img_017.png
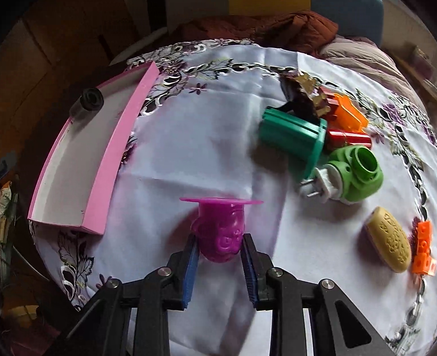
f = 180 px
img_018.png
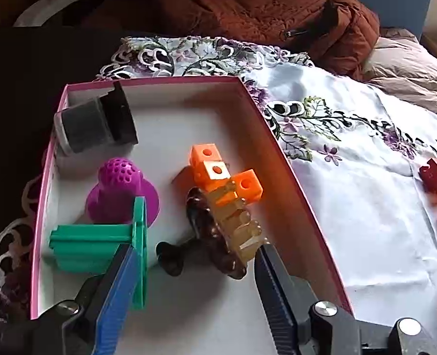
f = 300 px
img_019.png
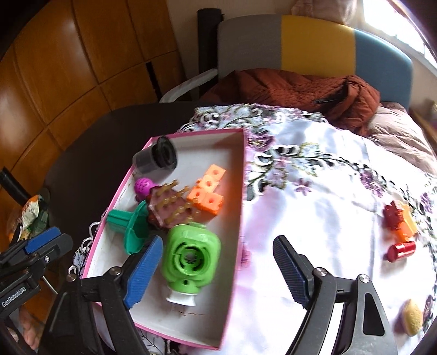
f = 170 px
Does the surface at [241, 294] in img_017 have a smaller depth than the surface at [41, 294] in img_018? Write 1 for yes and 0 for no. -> 1
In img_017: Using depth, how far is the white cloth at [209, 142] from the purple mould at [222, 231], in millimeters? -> 105 mm.
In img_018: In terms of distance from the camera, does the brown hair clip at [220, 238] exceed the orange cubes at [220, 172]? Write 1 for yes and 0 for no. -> 0
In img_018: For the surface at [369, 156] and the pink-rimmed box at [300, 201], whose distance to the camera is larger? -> The surface at [369, 156].
